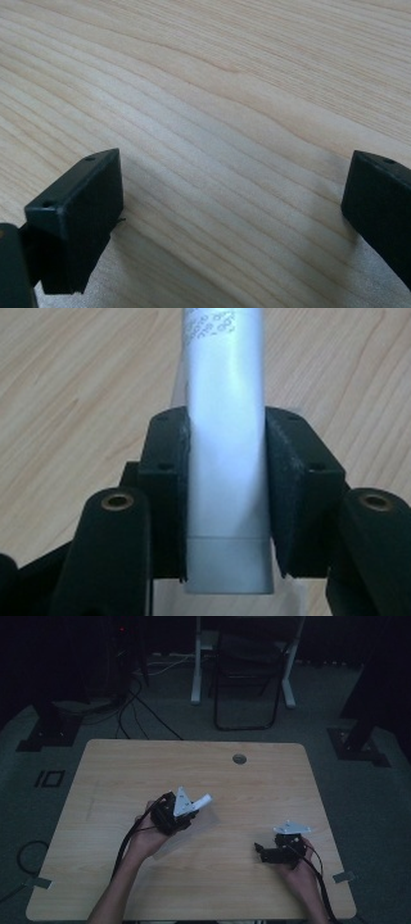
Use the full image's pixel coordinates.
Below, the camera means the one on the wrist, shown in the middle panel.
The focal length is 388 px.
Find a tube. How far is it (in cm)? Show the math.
Pixel: (225, 419)
Endpoints: (188, 425), (265, 424)
Size in pixels = √((265 − 188)² + (425 − 424)²) = 77 px
Physical size ≈ 2.0 cm
Distance = focal length × physical size ÷ size in pixels = 388 × 2.0 ÷ 77 = 10.1 cm
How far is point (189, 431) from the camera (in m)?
0.10
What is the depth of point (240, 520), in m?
0.09
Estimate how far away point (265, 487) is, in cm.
9.6
